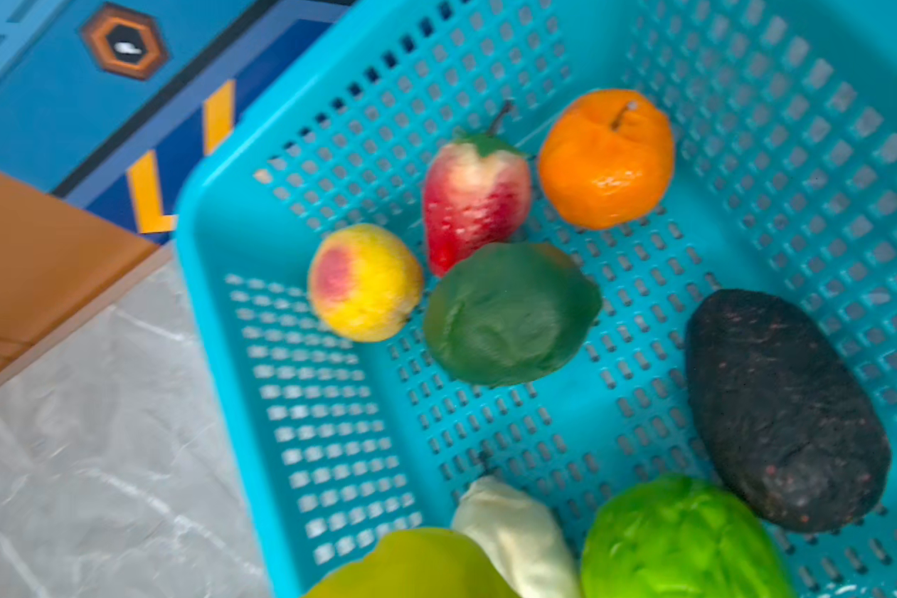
Does the yellow fruit at pixel x=365, y=278 have a width larger than 3 centimetres? Answer yes or no.
=> yes
what is distance of the yellow fruit at pixel x=365, y=278 to the camera
Roughly is fine. Write numbers in words.
=> twenty-six centimetres
